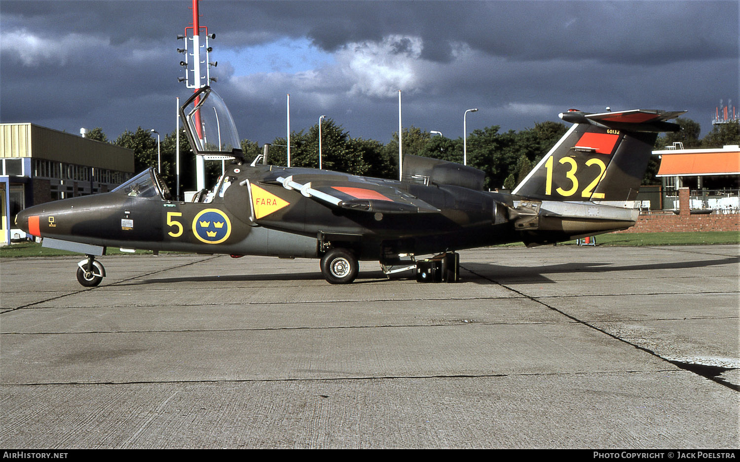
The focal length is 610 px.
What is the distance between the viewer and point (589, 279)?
43.3ft

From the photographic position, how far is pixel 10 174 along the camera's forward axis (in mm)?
35938

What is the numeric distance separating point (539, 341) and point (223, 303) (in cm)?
557

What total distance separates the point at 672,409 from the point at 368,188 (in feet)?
27.6

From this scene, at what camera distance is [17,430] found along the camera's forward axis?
13.9 feet

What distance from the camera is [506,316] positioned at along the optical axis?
866cm

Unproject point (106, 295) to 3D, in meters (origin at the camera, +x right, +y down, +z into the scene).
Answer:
(-5.02, 1.23, 11.57)

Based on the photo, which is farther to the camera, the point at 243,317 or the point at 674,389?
the point at 243,317

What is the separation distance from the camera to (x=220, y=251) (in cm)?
1293

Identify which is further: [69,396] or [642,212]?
[642,212]

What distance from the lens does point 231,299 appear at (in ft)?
35.6

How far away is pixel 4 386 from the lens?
5.35 meters

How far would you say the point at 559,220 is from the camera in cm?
1320

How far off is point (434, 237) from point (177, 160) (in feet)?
122

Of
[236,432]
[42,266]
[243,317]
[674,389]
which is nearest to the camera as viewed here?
[236,432]

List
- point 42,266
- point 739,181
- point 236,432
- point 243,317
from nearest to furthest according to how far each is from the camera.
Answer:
point 236,432, point 243,317, point 42,266, point 739,181

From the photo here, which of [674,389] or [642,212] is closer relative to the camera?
[674,389]

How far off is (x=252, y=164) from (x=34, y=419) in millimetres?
9124

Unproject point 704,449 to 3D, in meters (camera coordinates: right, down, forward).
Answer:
(2.05, 1.34, 3.71)

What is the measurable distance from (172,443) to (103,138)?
76.9 metres

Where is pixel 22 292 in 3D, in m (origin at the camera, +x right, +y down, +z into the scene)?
(-6.94, 1.23, 12.12)

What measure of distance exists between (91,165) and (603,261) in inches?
1505

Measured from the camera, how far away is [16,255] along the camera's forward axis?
77.8 ft
